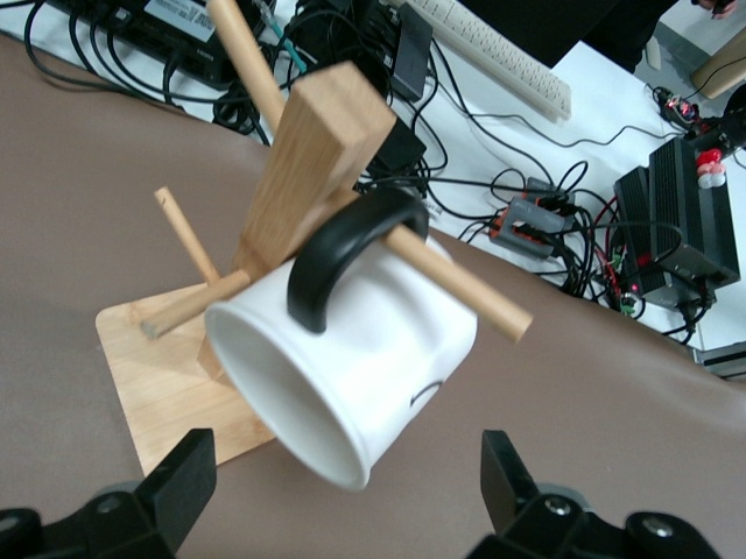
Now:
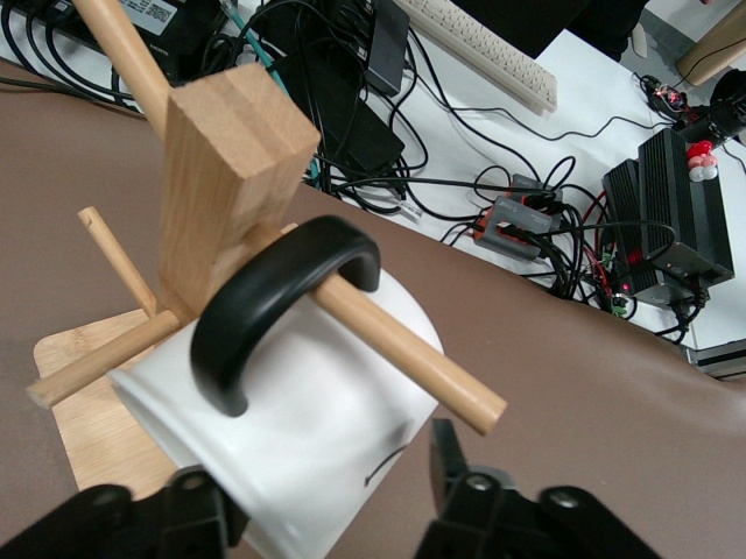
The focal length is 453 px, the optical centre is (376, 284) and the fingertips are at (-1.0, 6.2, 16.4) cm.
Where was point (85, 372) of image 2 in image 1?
[181, 313]
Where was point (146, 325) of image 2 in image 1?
[222, 283]
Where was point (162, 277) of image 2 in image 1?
[244, 239]
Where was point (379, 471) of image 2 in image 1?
[421, 396]
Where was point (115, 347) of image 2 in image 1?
[200, 297]
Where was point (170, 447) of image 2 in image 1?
[254, 370]
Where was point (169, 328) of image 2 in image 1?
[242, 285]
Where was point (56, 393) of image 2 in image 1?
[164, 325]
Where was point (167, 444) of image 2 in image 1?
[250, 369]
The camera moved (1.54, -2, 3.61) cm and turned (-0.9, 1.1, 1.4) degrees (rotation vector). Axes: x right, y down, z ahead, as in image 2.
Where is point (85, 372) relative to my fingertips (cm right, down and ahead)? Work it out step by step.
Same point in image 1: (181, 313)
Lens distortion: small
Without the rotation = (181, 313) rotated by (0.9, -1.1, -1.4) degrees = (171, 311)
Disparity in x = 171 − 85 = 86 px
Pixels from centre = 171 − 376 = -205 px
Depth = (focal length × move right − pixels from centre × move ahead) ÷ disparity = (453 × 1.54 − (-205) × 3.61) ÷ 86 = (697.62 − (-740.05)) ÷ 86 = 1437.67 ÷ 86 = 16.7 cm
Right of the camera ≈ -10.9 cm
Down from the camera ≈ 3.3 cm
From the fingertips = (right, down, depth) − fingertips = (-10.9, 3.3, 16.7) − (-1.0, 6.2, 16.4) = (-9.9, -2.9, 0.3) cm
If I closed now, would that point be between the fingertips? no
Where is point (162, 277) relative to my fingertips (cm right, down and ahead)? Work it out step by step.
Same point in image 1: (244, 239)
Lens distortion: small
Without the rotation = (244, 239) rotated by (0.9, -1.1, -1.4) degrees = (233, 235)
Disparity in x = 233 − 162 = 71 px
Pixels from centre = 233 − 376 = -143 px
Depth = (focal length × move right − pixels from centre × move ahead) ÷ disparity = (453 × 1.54 − (-143) × 3.61) ÷ 71 = (697.62 − (-516.23)) ÷ 71 = 1213.85 ÷ 71 = 17.1 cm
Right of the camera = (x − centre x) × depth ÷ focal length = (162 − 376) × 17.1 ÷ 453 = -8.1 cm
Down from the camera = (y − centre y) × depth ÷ focal length = (277 − 284) × 17.1 ÷ 453 = -0.3 cm
From the fingertips = (right, down, depth) − fingertips = (-8.1, -0.3, 17.1) − (-1.0, 6.2, 16.4) = (-7.1, -6.5, 0.7) cm
If I closed now, would that point be between the fingertips? no
